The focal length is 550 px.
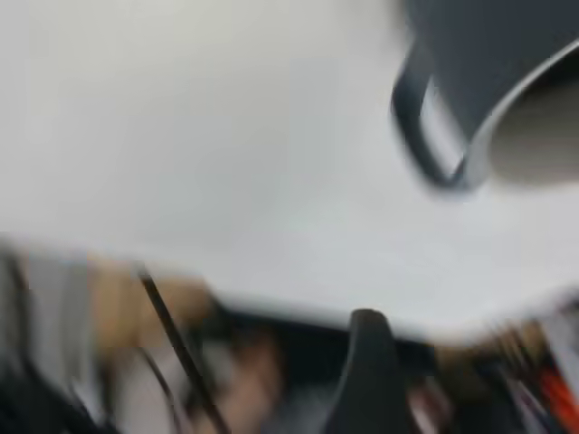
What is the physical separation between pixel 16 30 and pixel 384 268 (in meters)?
0.349

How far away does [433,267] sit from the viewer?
0.501 m

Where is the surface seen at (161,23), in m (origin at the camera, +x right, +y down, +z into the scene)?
(-0.051, -0.076, 0.212)

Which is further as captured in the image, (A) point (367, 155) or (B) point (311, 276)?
(B) point (311, 276)

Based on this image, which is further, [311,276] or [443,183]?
[311,276]

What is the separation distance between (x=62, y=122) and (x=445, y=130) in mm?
201

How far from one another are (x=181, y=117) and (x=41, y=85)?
0.198 ft

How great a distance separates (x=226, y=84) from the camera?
24.7 cm

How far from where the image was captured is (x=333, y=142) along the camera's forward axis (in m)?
0.302

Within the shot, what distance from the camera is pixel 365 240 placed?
1.388 ft

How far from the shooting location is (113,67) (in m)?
0.227

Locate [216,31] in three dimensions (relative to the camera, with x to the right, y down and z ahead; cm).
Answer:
(-3.1, -7.6, 22.0)

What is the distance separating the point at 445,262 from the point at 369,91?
10.50 inches

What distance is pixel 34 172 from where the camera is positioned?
27.8 centimetres

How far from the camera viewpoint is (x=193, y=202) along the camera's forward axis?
1.087ft

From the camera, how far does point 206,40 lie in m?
0.223

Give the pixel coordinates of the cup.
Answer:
(507, 71)

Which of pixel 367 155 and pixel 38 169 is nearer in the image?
pixel 38 169
